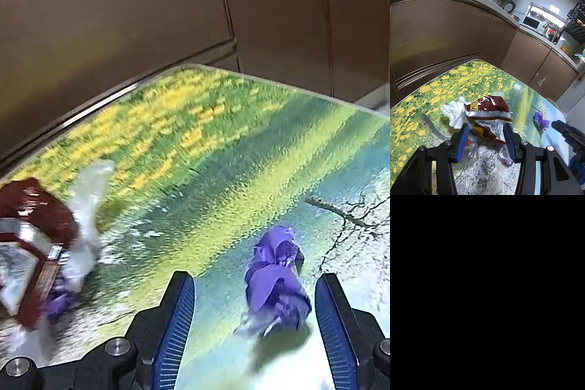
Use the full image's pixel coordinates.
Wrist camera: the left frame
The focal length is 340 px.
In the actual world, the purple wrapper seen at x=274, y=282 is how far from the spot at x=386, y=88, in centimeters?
approximately 112.0 centimeters
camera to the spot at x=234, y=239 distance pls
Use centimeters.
approximately 23.0 centimeters
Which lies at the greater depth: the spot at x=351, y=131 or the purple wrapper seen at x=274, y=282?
the spot at x=351, y=131
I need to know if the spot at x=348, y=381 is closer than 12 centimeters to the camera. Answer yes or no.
yes
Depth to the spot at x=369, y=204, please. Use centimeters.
approximately 21.4 centimeters
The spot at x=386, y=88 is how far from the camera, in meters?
approximately 1.006 meters
